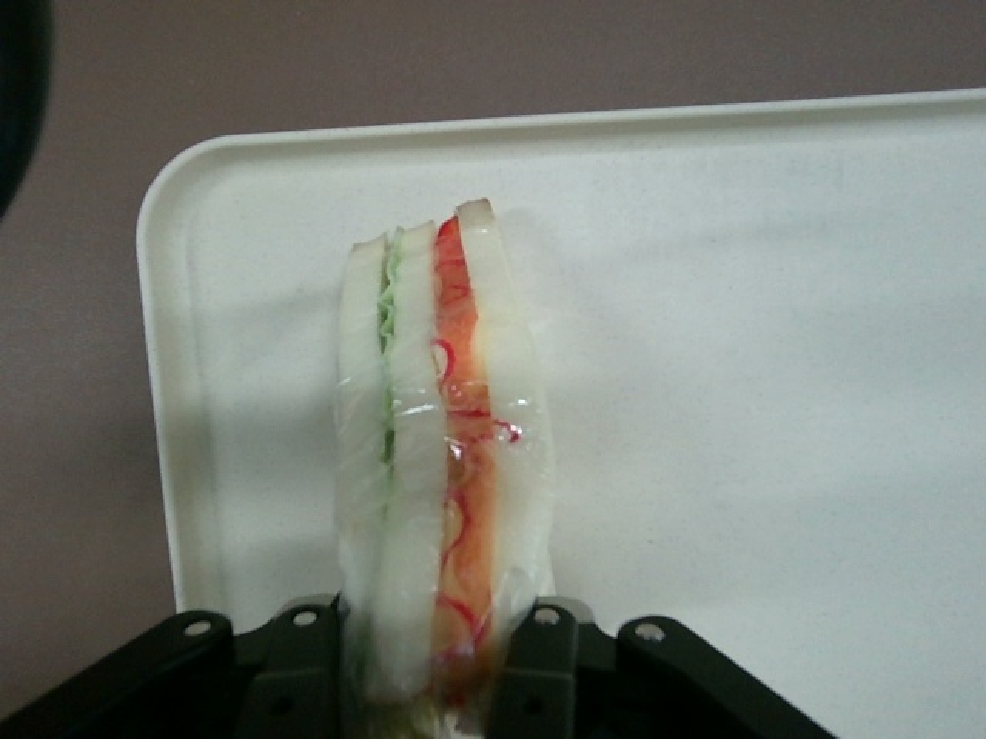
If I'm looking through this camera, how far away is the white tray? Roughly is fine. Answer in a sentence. Measured from the camera, the white tray is 20 centimeters away.
